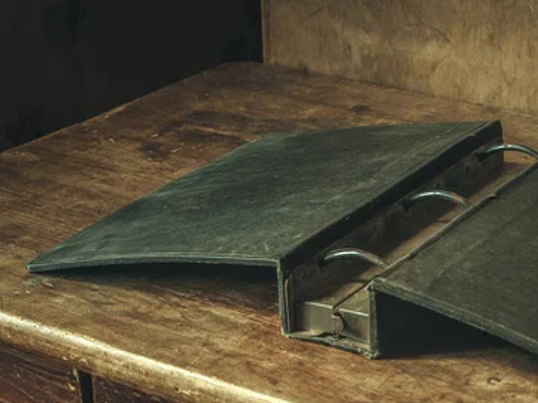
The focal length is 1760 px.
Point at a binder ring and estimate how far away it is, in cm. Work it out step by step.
Location: (352, 255)
Opposite edges: (321, 257), (386, 261)
Size in pixels = sqrt((386 - 321)^2 + (261 - 257)^2) = 65 px
Real size ≈ 4.6 cm
Depth = focal length * real size / size in pixels = 1760 * 4.6 / 65 = 124.6 cm
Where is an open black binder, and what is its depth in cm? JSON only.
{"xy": [499, 260], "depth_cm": 120.6}
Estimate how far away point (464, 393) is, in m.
1.164
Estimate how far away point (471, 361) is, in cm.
120.1
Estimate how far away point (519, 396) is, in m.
1.161
